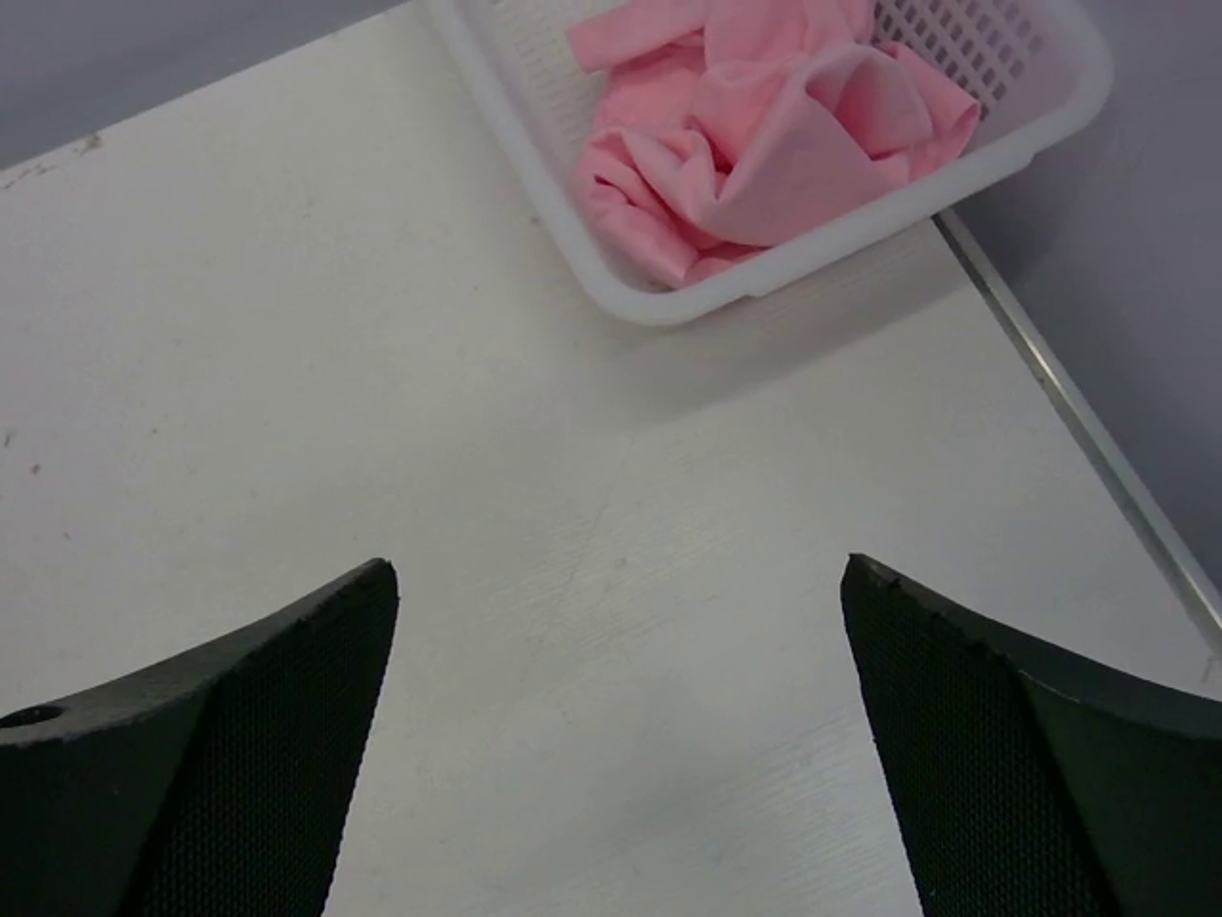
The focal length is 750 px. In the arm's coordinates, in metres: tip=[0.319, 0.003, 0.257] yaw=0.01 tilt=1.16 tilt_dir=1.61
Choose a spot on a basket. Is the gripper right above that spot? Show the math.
Basket: pixel (1033, 58)
Where the gripper would land: (663, 636)
Error right in the image ≈ 0.187 m
Error up in the image ≈ 0.266 m
Image right, in the arm's axes = (cos(yaw), sin(yaw)) = (cos(0.01), sin(0.01)) = (1.000, 0.010)
Image up, in the arm's axes = (-sin(yaw), cos(yaw)) = (-0.010, 1.000)
Move = error right × image right + error up × image up = 0.187 × (1.000, 0.010) + 0.266 × (-0.010, 1.000) = (0.184, 0.268) m
Goal = tip + move = (0.319, 0.003) + (0.184, 0.268) = (0.503, 0.271) m
Length of the move = √(0.184² + 0.268²) = 0.325 m
Lined up (within 0.02 m)? 0.325 ≥ 0.02, so no
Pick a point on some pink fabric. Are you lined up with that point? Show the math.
Pink fabric: pixel (676, 172)
Where the gripper would land: (663, 636)
Error right in the image ≈ 0.013 m
Error up in the image ≈ 0.206 m
Image right, in the arm's axes = (cos(yaw), sin(yaw)) = (cos(0.01), sin(0.01)) = (1.000, 0.010)
Image up, in the arm's axes = (-sin(yaw), cos(yaw)) = (-0.010, 1.000)
Move = error right × image right + error up × image up = 0.013 × (1.000, 0.010) + 0.206 × (-0.010, 1.000) = (0.011, 0.206) m
Goal = tip + move = (0.319, 0.003) + (0.011, 0.206) = (0.330, 0.209) m
Length of the move = √(0.011² + 0.206²) = 0.206 m
Lined up (within 0.02 m)? 0.206 ≥ 0.02, so no
